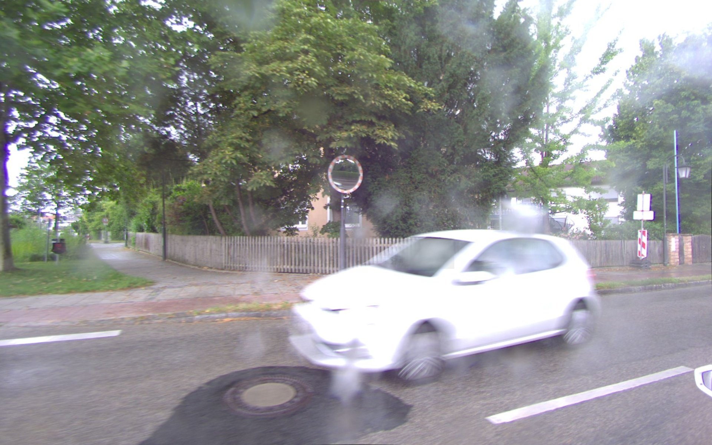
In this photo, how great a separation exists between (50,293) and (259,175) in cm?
460

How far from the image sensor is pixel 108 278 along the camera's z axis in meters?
8.86

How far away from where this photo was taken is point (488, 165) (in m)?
10.3

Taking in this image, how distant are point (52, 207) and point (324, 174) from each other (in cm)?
4057

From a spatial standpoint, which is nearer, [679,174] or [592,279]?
[592,279]

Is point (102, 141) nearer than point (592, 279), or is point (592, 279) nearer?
point (592, 279)

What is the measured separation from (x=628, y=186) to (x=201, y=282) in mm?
25453

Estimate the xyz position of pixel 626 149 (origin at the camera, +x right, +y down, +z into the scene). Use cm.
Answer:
(1550, -420, 2110)

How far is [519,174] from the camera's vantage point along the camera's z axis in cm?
1260

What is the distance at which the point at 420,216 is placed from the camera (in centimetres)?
1032

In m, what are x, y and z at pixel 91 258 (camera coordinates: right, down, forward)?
(-10.75, 1.29, 14.67)

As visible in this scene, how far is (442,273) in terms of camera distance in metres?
4.10

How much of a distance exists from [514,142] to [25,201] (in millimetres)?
42278

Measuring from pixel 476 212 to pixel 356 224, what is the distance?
7183 millimetres

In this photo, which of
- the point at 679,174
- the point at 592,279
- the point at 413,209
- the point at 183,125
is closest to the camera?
the point at 592,279

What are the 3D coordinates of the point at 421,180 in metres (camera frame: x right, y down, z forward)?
(1.74, -1.19, 10.17)

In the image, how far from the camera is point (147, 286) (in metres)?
7.98

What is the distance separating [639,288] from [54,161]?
17956 mm

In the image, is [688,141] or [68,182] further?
[688,141]

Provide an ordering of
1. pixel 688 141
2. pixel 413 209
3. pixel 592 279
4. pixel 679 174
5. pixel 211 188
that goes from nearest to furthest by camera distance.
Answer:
pixel 592 279 < pixel 211 188 < pixel 413 209 < pixel 679 174 < pixel 688 141

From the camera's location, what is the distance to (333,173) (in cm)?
959

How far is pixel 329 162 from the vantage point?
9.54 meters

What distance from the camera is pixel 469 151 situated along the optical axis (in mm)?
10770
